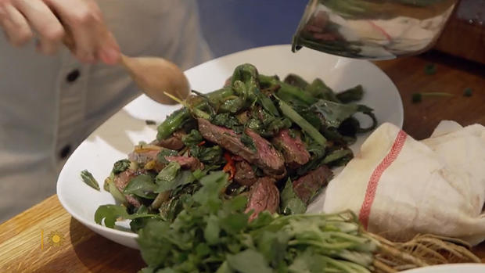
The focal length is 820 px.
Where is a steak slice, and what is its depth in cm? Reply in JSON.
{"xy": [245, 152], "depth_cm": 73.7}
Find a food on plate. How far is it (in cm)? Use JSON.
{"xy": [242, 148], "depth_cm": 73.8}
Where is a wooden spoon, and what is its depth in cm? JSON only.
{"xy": [152, 77], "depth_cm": 79.4}
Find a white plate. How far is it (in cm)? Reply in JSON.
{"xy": [205, 82], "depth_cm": 88.8}
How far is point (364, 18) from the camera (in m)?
0.660
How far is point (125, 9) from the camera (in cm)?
93.1
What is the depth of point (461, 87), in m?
0.865
